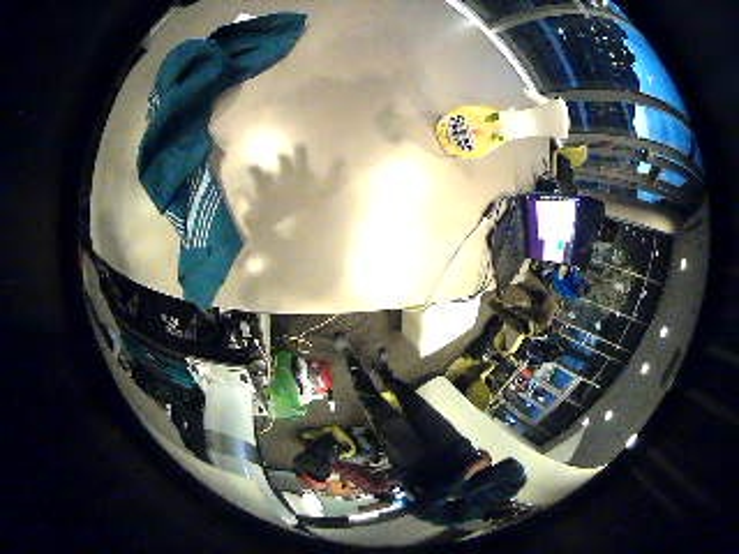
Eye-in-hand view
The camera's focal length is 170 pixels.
How much distance separates the camera from the spray bottle @ 495,125?
22.2 cm
quick q: the spot at pixel 433,342 farther from cam than the white table @ 336,231? (Y/N)
Y
Can you tell if the spot at pixel 366,132 is closer to the camera than the spot at pixel 269,183? (Y/N)
N
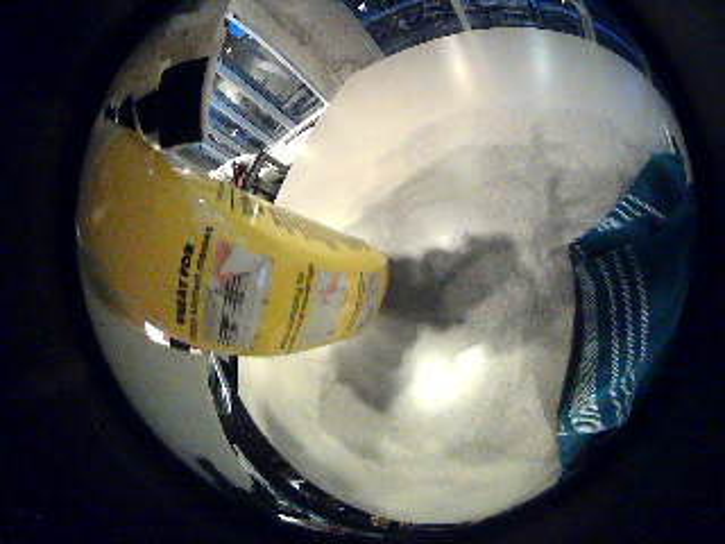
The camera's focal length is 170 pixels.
How much distance separates the camera from the spot at pixel 476,123?
13.1 cm
quick q: the spot at pixel 506,143 farther from cam than the spot at pixel 363,103? (Y/N)
N
Can you tell if the spot at pixel 397,114 is closer to the camera than the spot at pixel 384,230? (Y/N)
N
